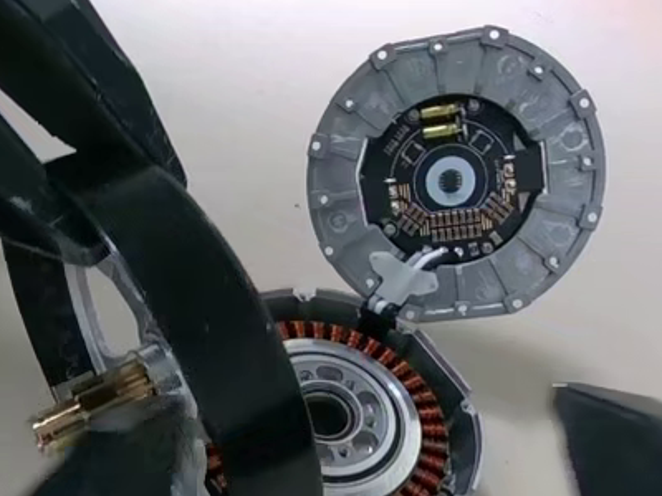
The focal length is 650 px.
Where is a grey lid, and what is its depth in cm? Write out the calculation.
Location: (489, 63)
Opposite edges: (310, 204), (603, 150)
Span in the image = sqrt((603 - 310)**2 + (204 - 150)**2) = 298 px
Real span ~ 8.9 cm
Distance = focal length * real span / span in the image = 650 * 8.9 / 298 = 19.4 cm
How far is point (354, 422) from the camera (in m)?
0.183
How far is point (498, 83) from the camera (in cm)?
19.2
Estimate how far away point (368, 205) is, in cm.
20.7
